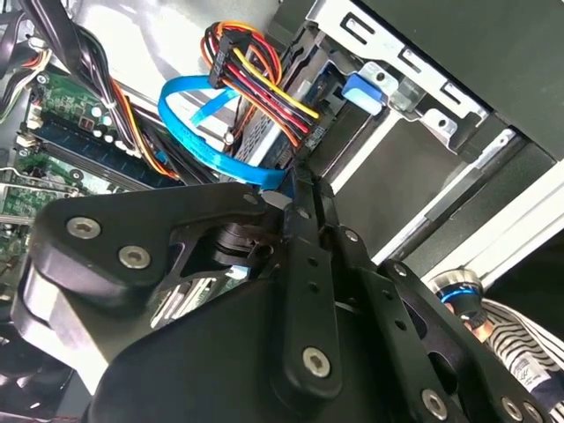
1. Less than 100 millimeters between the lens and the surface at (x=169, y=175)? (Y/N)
N
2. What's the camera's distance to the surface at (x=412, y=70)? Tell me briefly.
Its depth is about 126 millimeters.
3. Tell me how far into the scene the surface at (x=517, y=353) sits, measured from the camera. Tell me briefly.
Roughly 533 millimeters from the viewpoint.
